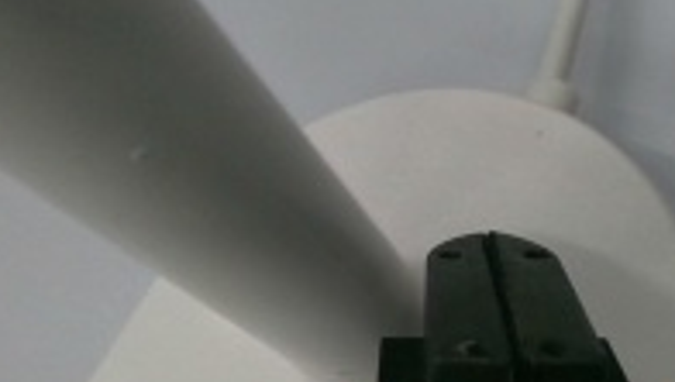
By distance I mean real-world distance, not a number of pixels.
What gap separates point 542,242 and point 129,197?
0.235ft

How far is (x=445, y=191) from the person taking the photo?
0.420ft

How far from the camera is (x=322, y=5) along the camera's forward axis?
0.206 m

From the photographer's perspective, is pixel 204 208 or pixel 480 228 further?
pixel 480 228

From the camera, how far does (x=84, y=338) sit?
0.610ft

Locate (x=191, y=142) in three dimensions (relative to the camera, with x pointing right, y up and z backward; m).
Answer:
(-0.012, 0.004, -0.065)

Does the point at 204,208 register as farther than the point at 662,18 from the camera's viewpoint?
No

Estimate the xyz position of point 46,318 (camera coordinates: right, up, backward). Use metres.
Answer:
(-0.073, -0.033, -0.195)

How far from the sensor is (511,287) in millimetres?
85

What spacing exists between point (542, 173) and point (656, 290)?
2.8 cm

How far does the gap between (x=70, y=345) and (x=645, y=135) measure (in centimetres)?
14.2

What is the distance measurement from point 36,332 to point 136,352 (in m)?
0.067

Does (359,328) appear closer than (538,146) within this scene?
Yes

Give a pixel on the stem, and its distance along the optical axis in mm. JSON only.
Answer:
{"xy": [77, 87], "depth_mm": 56}

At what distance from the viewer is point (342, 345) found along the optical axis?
8.0 cm

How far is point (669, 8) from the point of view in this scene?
0.159 meters

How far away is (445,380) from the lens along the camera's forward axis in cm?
7.2

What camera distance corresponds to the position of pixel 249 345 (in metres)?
0.129
